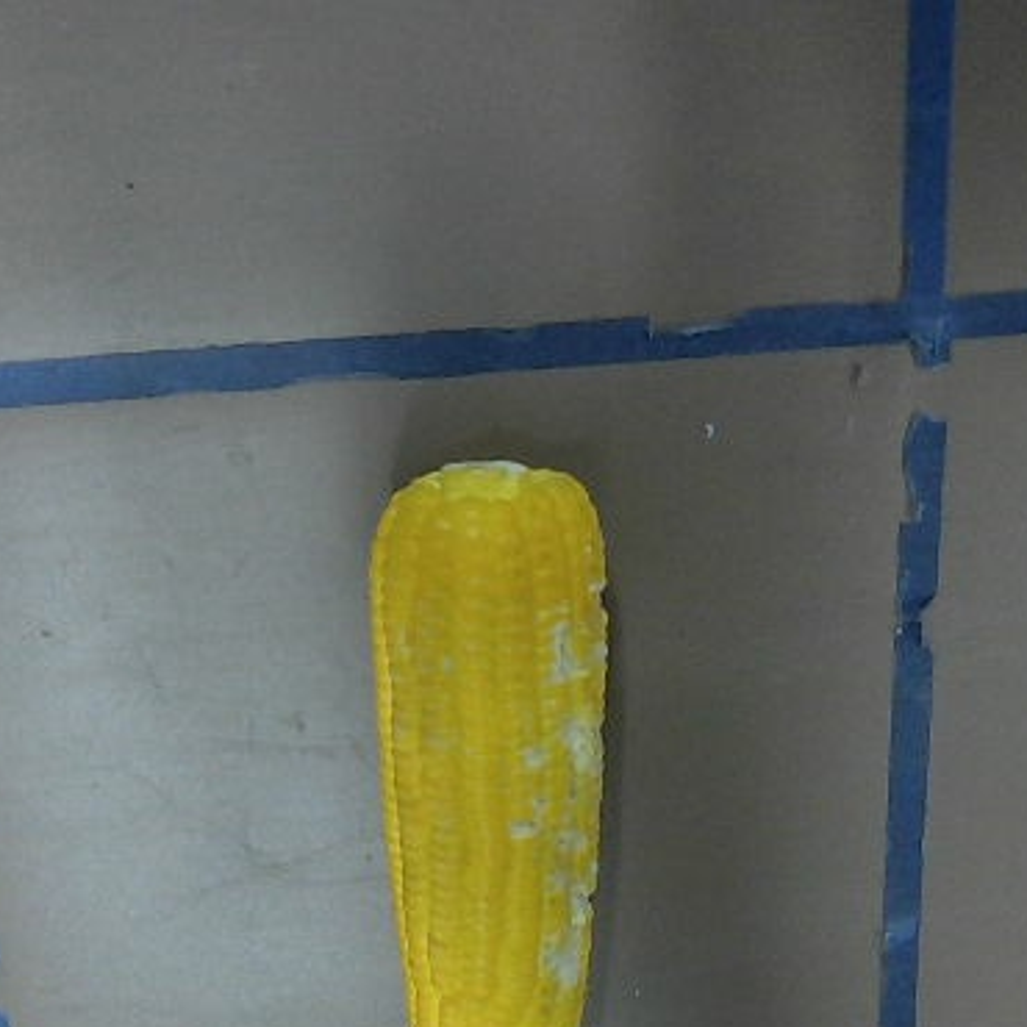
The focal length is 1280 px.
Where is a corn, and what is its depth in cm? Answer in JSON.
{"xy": [489, 548], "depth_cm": 25.8}
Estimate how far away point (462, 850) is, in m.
0.28
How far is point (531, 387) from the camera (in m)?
0.29
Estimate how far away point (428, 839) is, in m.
0.28
